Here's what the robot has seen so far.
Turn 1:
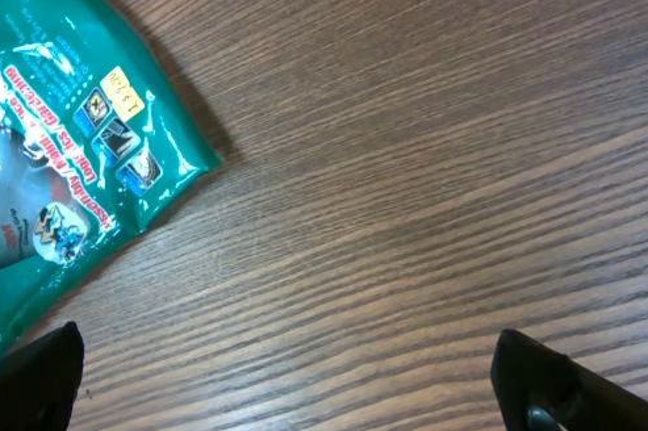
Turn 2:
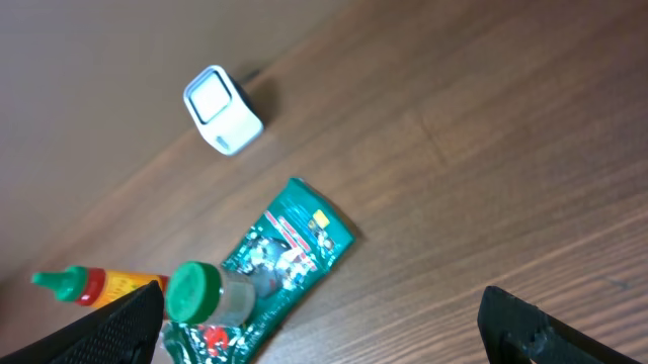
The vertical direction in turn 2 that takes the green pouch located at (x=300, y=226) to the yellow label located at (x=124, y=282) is down.
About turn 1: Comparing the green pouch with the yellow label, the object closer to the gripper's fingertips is the yellow label.
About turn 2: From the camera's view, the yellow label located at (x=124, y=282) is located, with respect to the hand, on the left.
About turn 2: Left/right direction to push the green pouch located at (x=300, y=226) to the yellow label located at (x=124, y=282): left.
